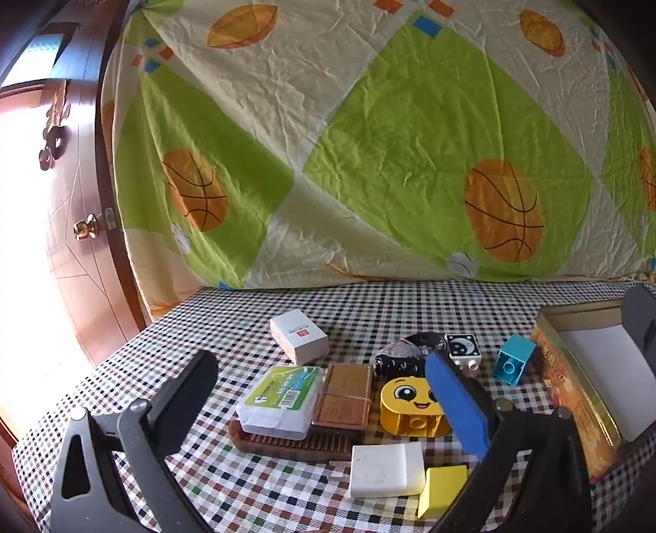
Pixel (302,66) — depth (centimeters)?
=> 27 cm
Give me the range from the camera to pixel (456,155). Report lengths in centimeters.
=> 28 cm
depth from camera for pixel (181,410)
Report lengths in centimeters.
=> 7 cm
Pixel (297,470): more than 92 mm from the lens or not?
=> yes
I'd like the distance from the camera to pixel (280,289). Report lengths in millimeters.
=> 458 mm
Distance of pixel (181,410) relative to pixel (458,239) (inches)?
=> 15 in
